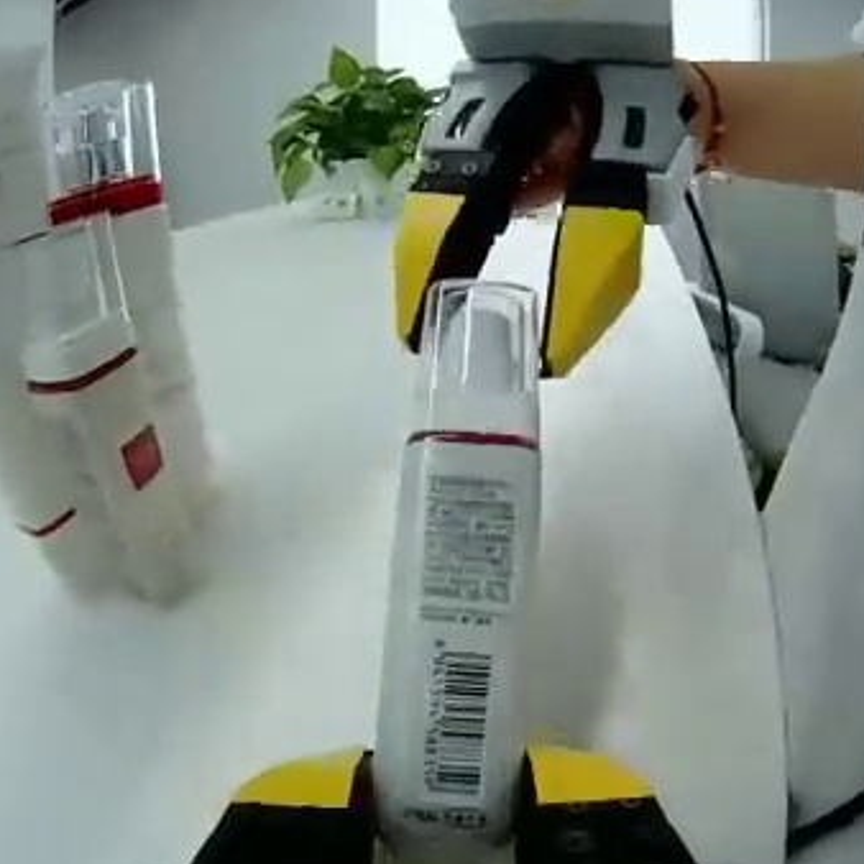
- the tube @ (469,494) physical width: 2.7 centimeters
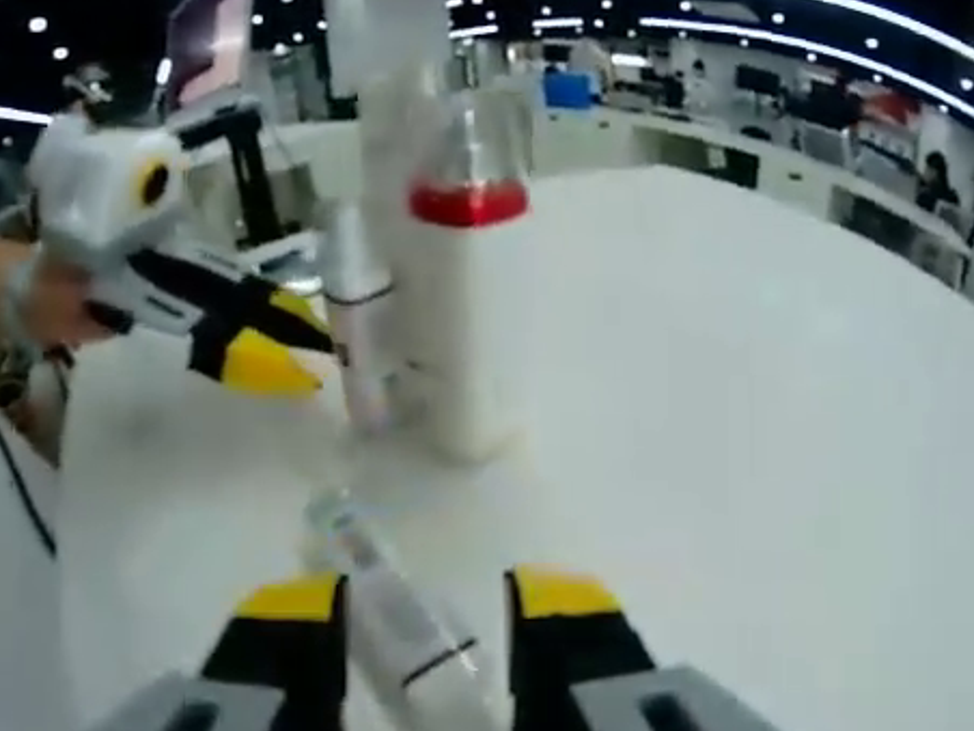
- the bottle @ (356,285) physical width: 2.8 centimeters
